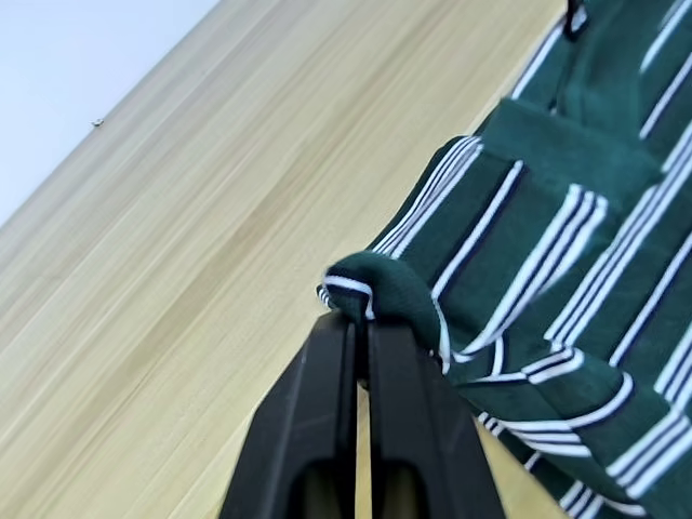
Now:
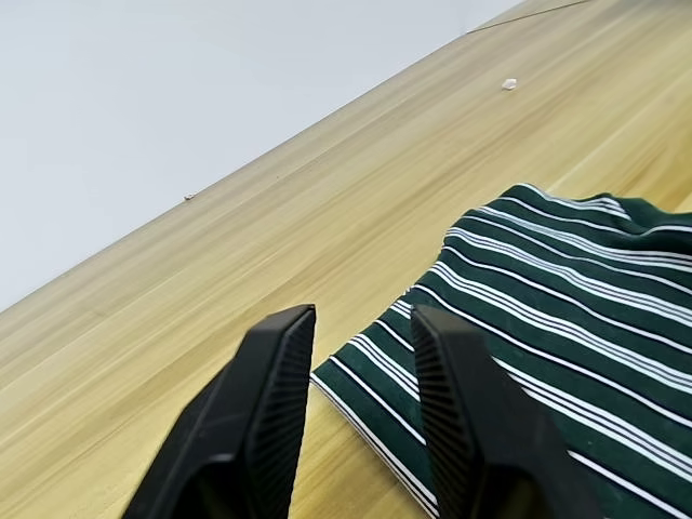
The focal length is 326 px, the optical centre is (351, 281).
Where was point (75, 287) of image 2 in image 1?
[6, 257]
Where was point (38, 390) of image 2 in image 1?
[22, 373]
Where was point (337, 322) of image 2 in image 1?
[355, 217]
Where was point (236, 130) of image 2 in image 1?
[130, 19]
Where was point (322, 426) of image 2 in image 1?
hidden
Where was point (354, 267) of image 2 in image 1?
[350, 153]
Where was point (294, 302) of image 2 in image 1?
[293, 206]
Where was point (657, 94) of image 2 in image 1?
out of view
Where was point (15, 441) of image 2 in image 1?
[23, 430]
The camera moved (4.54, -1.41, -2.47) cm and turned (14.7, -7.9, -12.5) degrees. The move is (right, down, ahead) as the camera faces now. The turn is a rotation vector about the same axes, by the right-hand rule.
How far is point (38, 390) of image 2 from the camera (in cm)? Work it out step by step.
In image 1: (22, 373)
Lens distortion: small
With the camera's turn undone = (22, 373) rotated by (-14.7, 7.9, 12.5) degrees = (63, 384)
Shift in x = 63 − 38 = 25 px
Pixels from centre = 63 − 351 = -288 px
Depth = (focal length × move right − pixels from centre × move ahead) ÷ shift = (326 × 4.54 − (-288) × (-2.47)) ÷ 25 = (1480.04 − 711.36) ÷ 25 = 768.68 ÷ 25 = 30.7 cm
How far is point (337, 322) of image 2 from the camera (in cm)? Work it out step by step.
In image 1: (355, 217)
Lens distortion: small
With the camera's turn undone = (355, 217) rotated by (-14.7, 7.9, 12.5) degrees = (404, 308)
Shift in x = 404 − 337 = 67 px
Pixels from centre = 404 − 351 = 53 px
Depth = (focal length × move right − pixels from centre × move ahead) ÷ shift = (326 × 4.54 − 53 × (-2.47)) ÷ 67 = (1480.04 − (-130.91)) ÷ 67 = 1610.95 ÷ 67 = 24.0 cm
